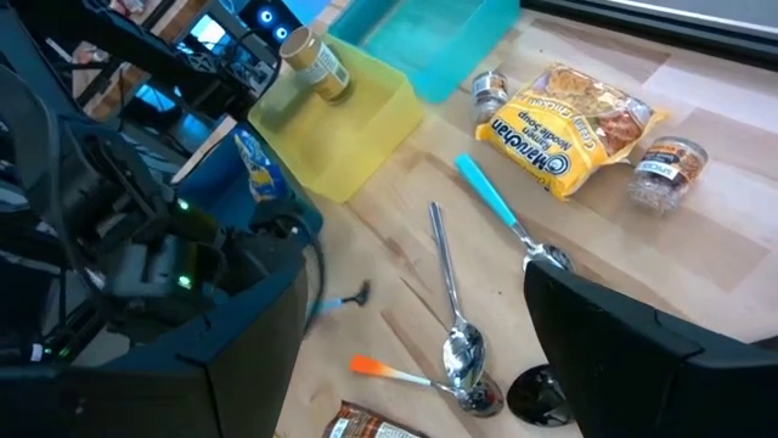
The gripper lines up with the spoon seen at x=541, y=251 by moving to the right.
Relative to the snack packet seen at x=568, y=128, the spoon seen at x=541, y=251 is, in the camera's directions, 2.7 centimetres left, 11.3 centimetres down and 0.5 centimetres back.
